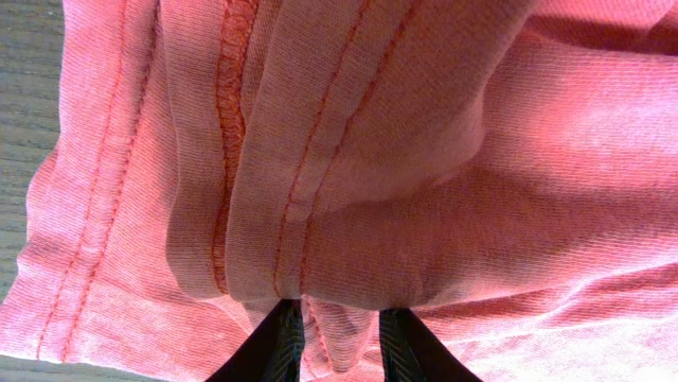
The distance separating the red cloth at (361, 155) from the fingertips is 5 centimeters.
